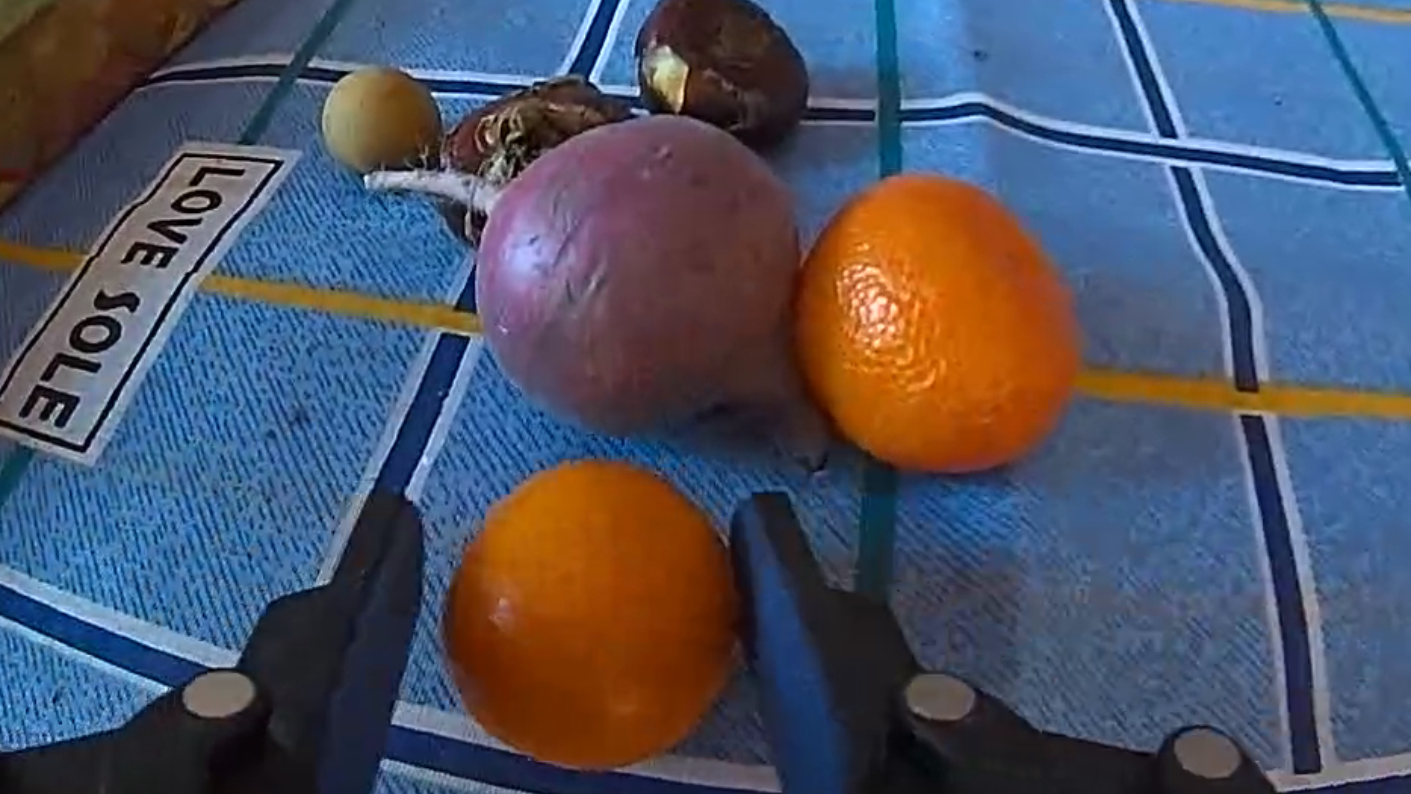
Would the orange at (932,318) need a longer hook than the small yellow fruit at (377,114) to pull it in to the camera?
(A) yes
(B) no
B
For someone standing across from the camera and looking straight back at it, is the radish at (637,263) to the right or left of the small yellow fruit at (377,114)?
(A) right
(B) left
B
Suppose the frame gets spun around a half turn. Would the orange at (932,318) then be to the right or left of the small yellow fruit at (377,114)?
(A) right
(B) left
B
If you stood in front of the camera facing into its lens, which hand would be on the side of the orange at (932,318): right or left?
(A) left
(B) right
A
